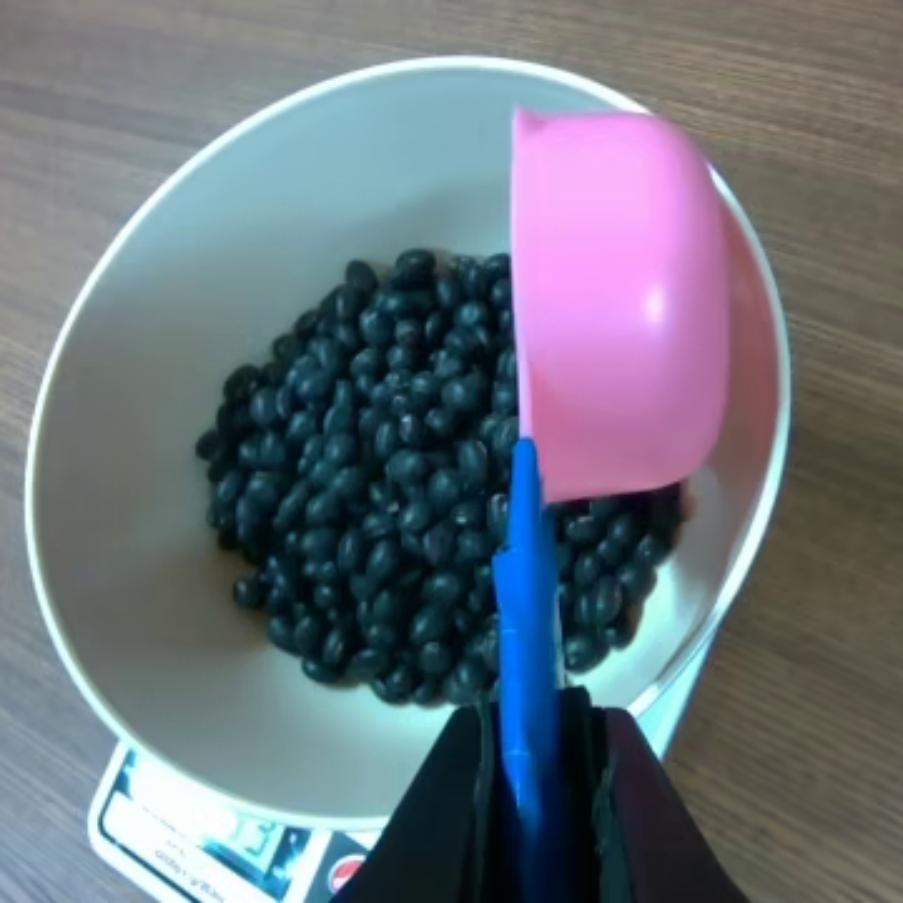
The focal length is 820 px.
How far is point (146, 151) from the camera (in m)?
0.35
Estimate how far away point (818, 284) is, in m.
0.26
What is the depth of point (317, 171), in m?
0.21
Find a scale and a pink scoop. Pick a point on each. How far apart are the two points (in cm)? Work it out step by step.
Scale: at (196, 851), depth ≈ 23.5 cm
Pink scoop: at (620, 259), depth ≈ 12.5 cm
Difference across the image ≈ 18.5 cm
Depth difference = 23.5 - 12.5 = 11.0 cm
Straight-line distance = √(difference across the image² + depth difference²) = √(18.5² + 11.0²) = 21.5 cm
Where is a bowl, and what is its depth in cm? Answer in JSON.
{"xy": [364, 171], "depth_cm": 21.2}
